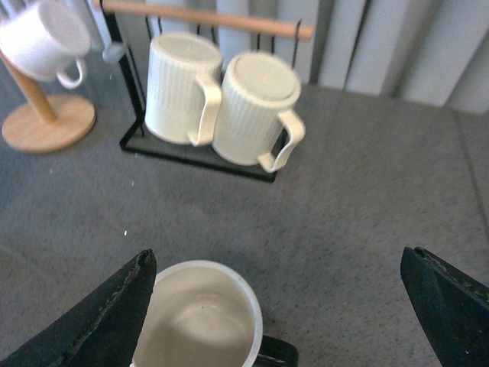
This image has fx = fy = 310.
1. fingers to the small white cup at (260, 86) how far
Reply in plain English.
I estimate 22.2 cm.
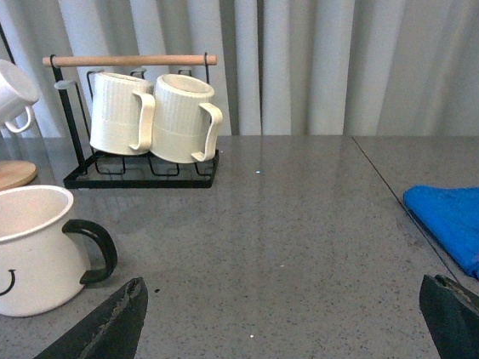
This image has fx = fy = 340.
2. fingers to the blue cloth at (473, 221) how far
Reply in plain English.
I estimate 37.7 cm.
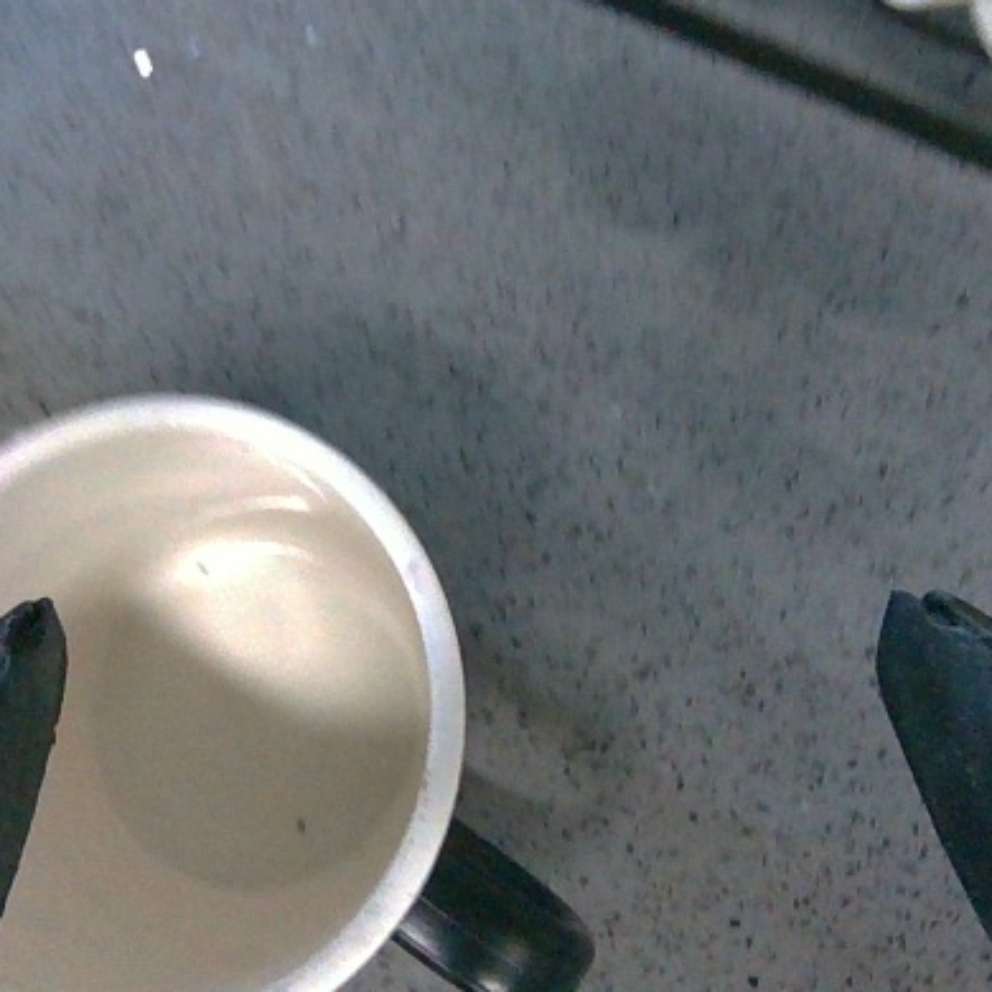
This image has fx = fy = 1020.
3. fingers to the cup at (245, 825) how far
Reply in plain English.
I estimate 14.8 cm.
